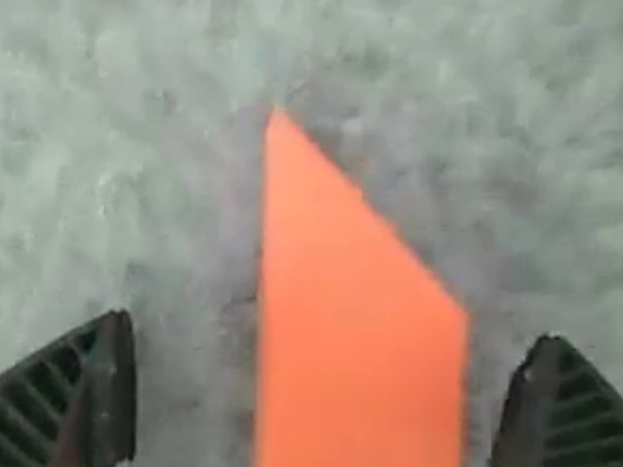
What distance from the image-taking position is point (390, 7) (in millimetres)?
127

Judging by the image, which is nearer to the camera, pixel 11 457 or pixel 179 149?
pixel 11 457

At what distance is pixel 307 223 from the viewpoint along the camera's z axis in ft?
0.392

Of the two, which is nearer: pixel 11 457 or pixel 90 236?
pixel 11 457

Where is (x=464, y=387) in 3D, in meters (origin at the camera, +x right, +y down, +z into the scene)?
(0.020, 0.021, 0.133)

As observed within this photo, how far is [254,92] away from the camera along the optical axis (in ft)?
0.406

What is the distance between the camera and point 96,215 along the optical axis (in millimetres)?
120

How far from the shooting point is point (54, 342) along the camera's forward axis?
0.359 ft

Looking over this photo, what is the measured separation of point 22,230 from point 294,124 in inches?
1.47

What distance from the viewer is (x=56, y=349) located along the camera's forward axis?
108 millimetres

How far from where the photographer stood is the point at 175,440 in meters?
0.125

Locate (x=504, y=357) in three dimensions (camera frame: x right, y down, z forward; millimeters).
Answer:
(26, 17, 134)

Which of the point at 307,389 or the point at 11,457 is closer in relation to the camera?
the point at 11,457

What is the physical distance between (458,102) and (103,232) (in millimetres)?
50

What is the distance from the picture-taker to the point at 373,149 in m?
0.128

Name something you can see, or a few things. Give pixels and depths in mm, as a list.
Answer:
- flat orange parallelogram [356, 389]: 120 mm

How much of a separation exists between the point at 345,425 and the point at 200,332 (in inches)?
0.86
